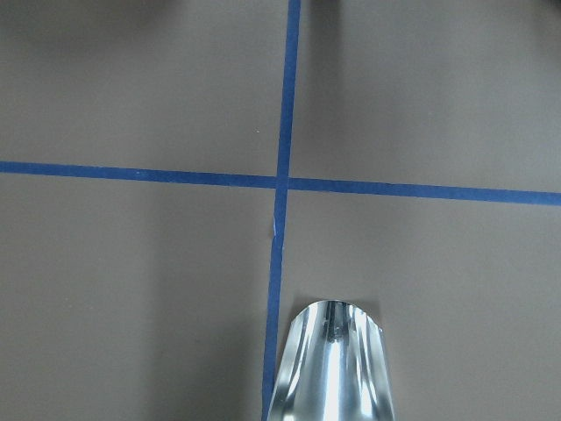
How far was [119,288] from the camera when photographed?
13.67 inches

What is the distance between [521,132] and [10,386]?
481 millimetres

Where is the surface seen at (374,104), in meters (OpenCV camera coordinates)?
(0.075, -0.084, 0.327)

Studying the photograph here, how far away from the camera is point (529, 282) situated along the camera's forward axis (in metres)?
0.321

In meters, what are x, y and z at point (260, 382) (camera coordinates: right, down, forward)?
(-0.017, 0.146, 0.340)

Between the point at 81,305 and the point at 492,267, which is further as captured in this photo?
the point at 81,305

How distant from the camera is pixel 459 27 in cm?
32.1

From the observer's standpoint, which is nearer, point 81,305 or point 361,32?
point 361,32

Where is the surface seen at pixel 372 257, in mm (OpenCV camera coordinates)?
(74, 39, 330)

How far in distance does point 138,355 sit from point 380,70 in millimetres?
312

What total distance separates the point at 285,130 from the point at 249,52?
0.071 metres

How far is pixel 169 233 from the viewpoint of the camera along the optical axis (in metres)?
0.343

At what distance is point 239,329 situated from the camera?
340mm

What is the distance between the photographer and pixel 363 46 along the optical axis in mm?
327

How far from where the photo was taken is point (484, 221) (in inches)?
12.71

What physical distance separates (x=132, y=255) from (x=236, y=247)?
0.089m

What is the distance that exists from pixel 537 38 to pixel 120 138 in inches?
13.65

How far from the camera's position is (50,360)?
0.353 metres

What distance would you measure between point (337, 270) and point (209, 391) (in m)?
0.150

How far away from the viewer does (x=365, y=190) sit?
0.330 m
